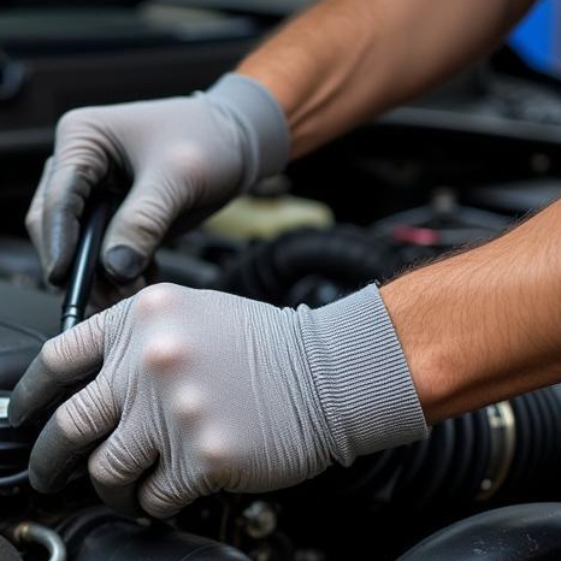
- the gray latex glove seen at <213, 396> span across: 0.10 m
